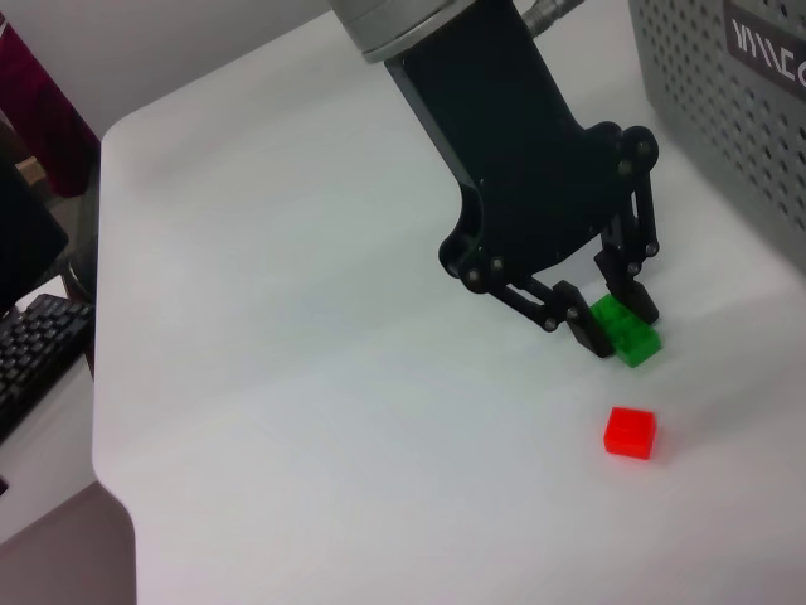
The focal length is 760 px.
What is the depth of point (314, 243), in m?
0.445
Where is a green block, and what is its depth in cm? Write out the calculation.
Position in the image: (634, 339)
Opposite edges: (595, 302), (649, 355)
Apparent size = sqrt((649 - 595)**2 + (355 - 302)**2) = 76 px
Physical size ~ 3.2 cm
Distance = focal length * physical size / apparent size = 760 * 3.2 / 76 = 32.0 cm
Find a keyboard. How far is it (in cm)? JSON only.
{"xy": [48, 334], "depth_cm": 80.3}
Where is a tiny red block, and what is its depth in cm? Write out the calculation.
Position in the image: (631, 427)
Opposite edges: (625, 456), (634, 410)
Apparent size = sqrt((634 - 625)**2 + (456 - 410)**2) = 47 px
Physical size ~ 1.7 cm
Distance = focal length * physical size / apparent size = 760 * 1.7 / 47 = 27.5 cm
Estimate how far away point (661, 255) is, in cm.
34.5
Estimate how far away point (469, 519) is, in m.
0.294
